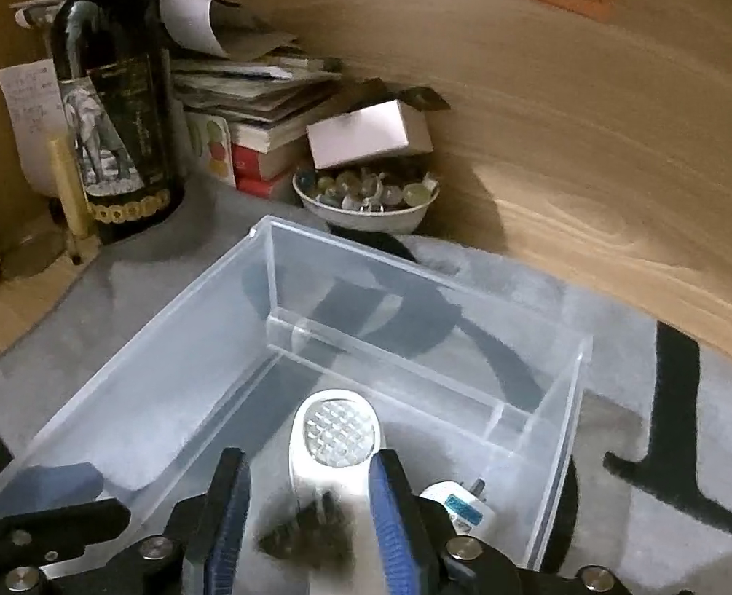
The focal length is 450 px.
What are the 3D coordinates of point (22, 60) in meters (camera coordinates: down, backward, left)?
(-0.238, -0.284, 0.304)

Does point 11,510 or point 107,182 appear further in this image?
point 107,182

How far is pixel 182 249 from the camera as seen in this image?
11.71 inches

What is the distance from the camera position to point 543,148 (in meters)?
0.308

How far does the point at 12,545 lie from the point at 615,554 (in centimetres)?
24.8

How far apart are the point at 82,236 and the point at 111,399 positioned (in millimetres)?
269

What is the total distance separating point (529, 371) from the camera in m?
0.190

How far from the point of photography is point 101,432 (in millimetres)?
141

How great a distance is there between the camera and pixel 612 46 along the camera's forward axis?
23.8cm

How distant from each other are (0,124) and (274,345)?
1.125 ft

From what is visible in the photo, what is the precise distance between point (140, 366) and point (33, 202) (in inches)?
13.63

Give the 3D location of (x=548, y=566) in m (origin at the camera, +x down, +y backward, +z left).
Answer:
(0.117, -0.165, -0.087)

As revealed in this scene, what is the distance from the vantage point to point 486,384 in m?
0.208

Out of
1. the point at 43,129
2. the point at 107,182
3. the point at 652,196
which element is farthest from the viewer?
the point at 43,129

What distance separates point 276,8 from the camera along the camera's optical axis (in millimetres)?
328

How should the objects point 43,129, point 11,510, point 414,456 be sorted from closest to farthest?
1. point 11,510
2. point 414,456
3. point 43,129

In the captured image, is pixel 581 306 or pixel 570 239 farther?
pixel 570 239

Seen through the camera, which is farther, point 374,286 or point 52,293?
point 52,293

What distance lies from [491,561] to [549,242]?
0.317 meters

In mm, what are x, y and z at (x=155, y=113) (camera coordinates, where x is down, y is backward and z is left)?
(-123, -248, 129)

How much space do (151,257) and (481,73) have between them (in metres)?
0.272

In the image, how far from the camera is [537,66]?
27.5 cm

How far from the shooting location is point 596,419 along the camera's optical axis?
22.7 cm
